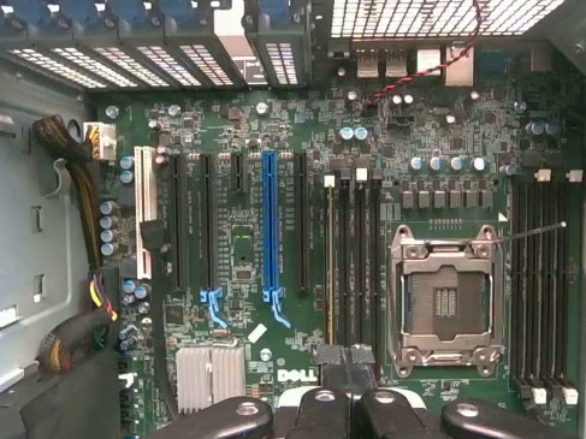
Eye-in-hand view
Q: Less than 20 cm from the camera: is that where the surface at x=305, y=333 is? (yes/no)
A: No
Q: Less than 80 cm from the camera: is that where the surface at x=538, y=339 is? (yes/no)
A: Yes
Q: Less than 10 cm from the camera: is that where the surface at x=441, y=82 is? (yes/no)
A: No
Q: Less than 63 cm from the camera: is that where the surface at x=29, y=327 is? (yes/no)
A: Yes
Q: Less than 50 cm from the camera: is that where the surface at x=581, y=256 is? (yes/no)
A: Yes
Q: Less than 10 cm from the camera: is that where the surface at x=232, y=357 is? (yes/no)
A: No
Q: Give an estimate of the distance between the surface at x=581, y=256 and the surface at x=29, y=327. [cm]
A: 34.2 cm
